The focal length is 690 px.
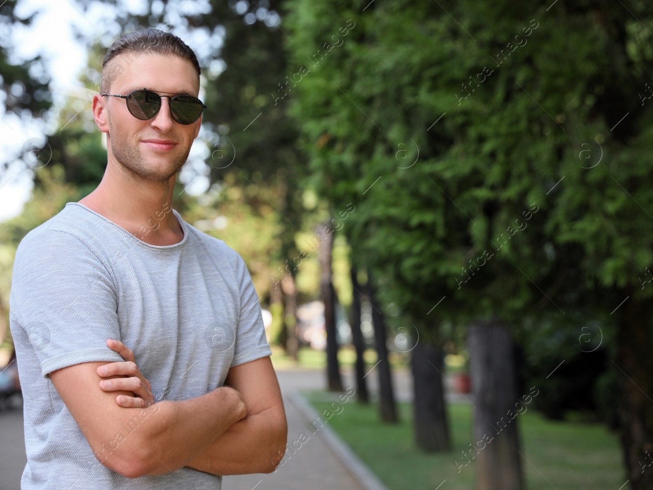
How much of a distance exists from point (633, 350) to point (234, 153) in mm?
7528

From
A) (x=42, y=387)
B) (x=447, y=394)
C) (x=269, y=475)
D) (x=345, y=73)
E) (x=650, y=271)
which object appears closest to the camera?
(x=42, y=387)

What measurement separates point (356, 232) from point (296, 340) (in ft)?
114

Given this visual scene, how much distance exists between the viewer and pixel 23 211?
128ft

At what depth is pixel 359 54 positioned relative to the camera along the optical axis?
227 inches

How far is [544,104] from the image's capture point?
4.88 metres

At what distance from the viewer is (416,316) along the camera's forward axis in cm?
619

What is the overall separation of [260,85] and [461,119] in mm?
7113

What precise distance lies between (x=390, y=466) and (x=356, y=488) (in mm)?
1383

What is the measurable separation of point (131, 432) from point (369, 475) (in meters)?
8.41

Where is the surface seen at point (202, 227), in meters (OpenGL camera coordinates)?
(-5.13, 0.74, -28.16)

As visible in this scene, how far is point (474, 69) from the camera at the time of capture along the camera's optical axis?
5.17 m

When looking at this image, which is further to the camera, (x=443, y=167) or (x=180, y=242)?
(x=443, y=167)

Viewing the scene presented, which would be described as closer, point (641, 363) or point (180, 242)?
point (180, 242)

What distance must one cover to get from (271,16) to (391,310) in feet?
21.5

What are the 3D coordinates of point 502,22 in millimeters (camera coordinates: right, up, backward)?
(1276, 1613, -5006)

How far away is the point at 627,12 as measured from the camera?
5.42 m

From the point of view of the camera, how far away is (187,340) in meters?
1.95

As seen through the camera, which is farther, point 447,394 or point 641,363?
point 447,394

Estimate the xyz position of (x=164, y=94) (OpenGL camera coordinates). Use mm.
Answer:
(-475, 441, -1998)

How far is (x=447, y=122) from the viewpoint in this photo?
5244 millimetres

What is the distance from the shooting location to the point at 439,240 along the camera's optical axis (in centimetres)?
545

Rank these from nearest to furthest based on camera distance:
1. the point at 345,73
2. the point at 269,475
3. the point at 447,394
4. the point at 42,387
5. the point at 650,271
the point at 42,387 → the point at 650,271 → the point at 345,73 → the point at 269,475 → the point at 447,394
